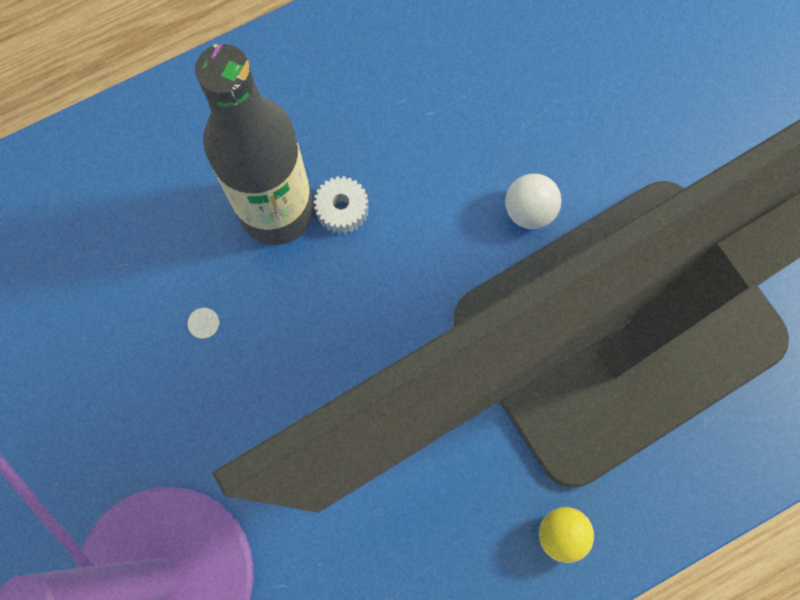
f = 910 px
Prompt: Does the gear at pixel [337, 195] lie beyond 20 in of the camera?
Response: Yes.

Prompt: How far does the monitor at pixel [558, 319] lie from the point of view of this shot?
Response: About 13.6 in.

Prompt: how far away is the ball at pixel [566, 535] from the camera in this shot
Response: 24.7 in.

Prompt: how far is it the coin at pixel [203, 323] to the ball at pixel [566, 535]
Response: About 12.3 in, straight-line.

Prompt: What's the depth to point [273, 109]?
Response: About 22.4 in.

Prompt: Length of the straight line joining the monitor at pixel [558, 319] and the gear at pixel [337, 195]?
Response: The distance is about 15.5 in.

